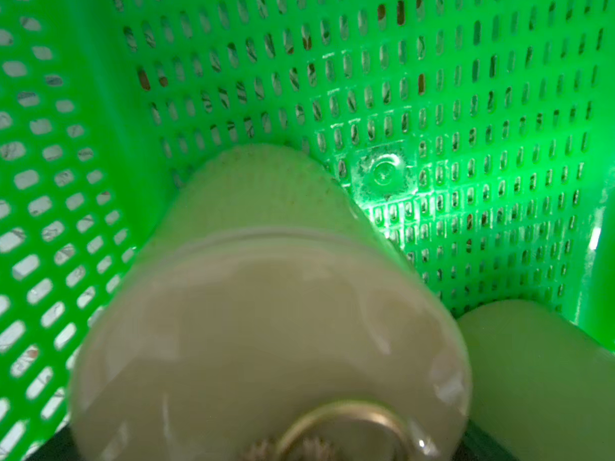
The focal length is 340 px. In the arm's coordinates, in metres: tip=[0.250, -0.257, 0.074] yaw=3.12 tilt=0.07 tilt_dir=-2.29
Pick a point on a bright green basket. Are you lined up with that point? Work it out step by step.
Bright green basket: at (532, 87)
Where the gripper would land: (275, 289)
Offset right in the picture: about 0.096 m
Offset up in the picture: about 0.079 m
Picture right, in the arm's axes = (cos(yaw), sin(yaw)) = (cos(3.12), sin(3.12)) = (-1.000, 0.022)
Picture up, in the arm's axes = (-sin(yaw), cos(yaw)) = (-0.022, -1.000)
Move = offset right * picture right + offset up * picture up = 0.096 * (-1.000, 0.022) + 0.079 * (-0.022, -1.000) = (-0.098, -0.077) m
Target = tip + move = (0.250, -0.257) + (-0.098, -0.077) = (0.152, -0.334) m
Length of the move = sqrt((-0.098)^2 + (-0.077)^2) = 0.125 m
Lined up (within 0.02 m)? 0.125 >= 0.02, so no
